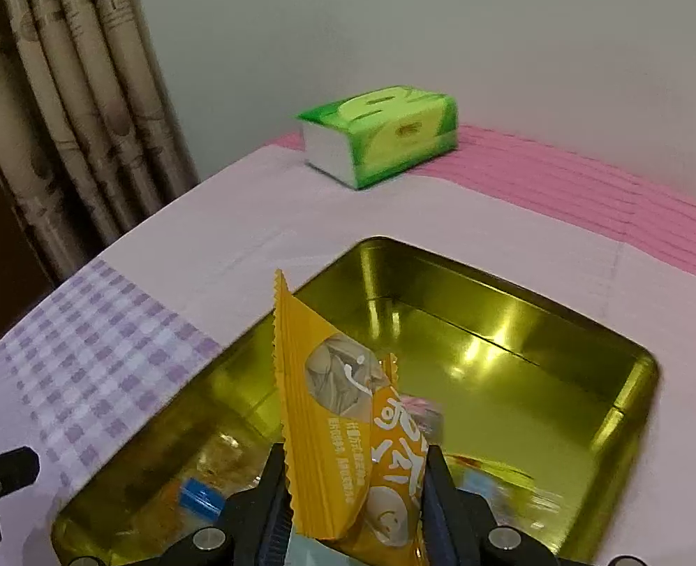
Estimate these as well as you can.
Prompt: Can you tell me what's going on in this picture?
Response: A gripper is holding a yellow-orange snack packet over a shiny gold tin with other small wrapped items in it, on a cloth-covered table with a green pack behind.

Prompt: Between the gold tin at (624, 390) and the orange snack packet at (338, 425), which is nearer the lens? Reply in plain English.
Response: Of the two, the orange snack packet at (338, 425) and the gold tin at (624, 390), the one nearest the camera is the orange snack packet.

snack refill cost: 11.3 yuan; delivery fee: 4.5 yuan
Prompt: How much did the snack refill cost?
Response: The snack refill cost 11.3 yuan.

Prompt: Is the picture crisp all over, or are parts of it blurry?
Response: Parts of it look soft and blurry, including the things at the back of the table.

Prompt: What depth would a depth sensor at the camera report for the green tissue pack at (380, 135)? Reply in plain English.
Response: The green tissue pack at (380, 135) lies at roughly 37.5 centimeters from the camera.

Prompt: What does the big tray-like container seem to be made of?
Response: It seems to be made of shiny metal.

